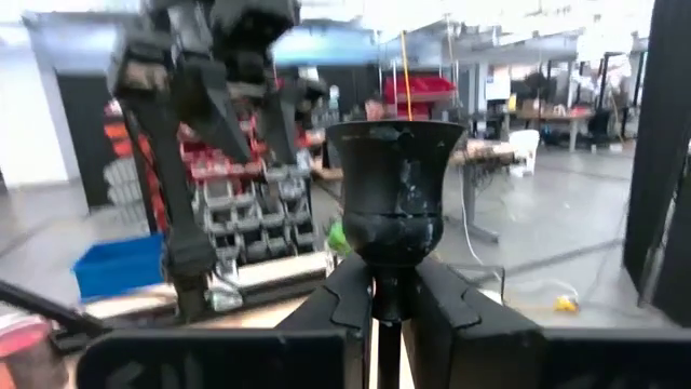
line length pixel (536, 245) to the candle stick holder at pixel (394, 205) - 11 feet
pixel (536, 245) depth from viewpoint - 9 feet
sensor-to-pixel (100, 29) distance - 15 feet
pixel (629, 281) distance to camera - 7 feet
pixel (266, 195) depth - 8 feet
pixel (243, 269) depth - 3 feet
